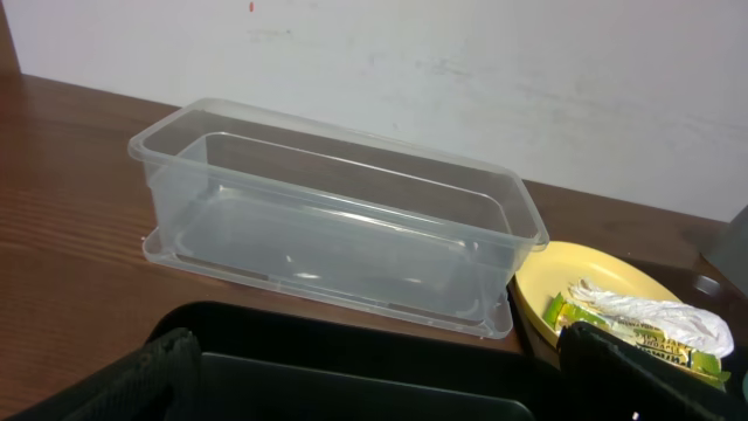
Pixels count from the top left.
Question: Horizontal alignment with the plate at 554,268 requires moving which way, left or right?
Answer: Right for the plate at 554,268.

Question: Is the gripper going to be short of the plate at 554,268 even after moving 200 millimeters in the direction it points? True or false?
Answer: true

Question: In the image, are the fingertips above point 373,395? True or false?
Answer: True.

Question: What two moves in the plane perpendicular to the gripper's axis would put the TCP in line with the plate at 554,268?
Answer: It's 198 millimeters right and 169 millimeters down in the gripper's frame.

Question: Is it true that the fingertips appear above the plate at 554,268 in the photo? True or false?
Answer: False.

